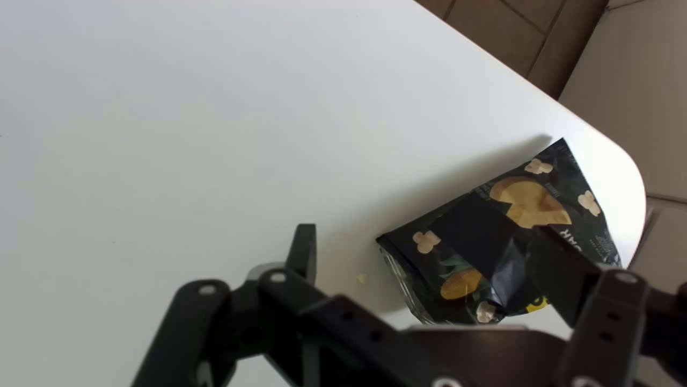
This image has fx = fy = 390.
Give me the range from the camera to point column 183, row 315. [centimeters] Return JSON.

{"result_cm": 9.7}

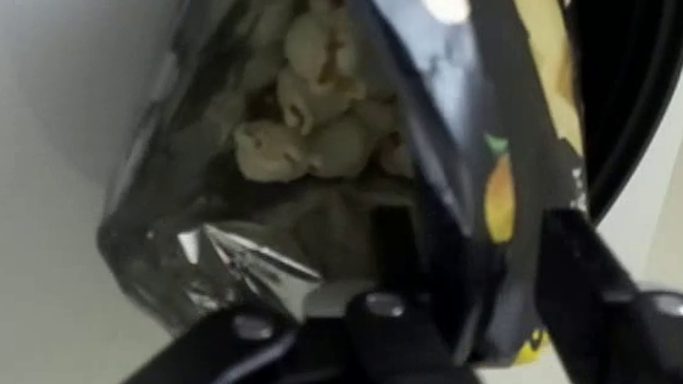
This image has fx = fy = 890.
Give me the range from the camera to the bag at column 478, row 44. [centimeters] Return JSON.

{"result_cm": 15.5}

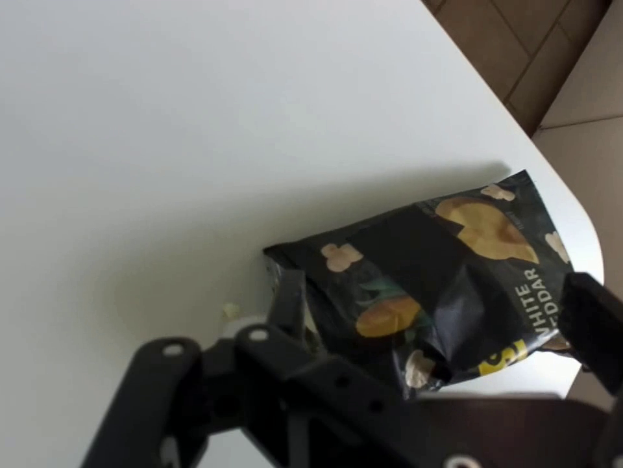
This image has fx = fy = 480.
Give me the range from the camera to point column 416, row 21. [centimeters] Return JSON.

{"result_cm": 26.3}

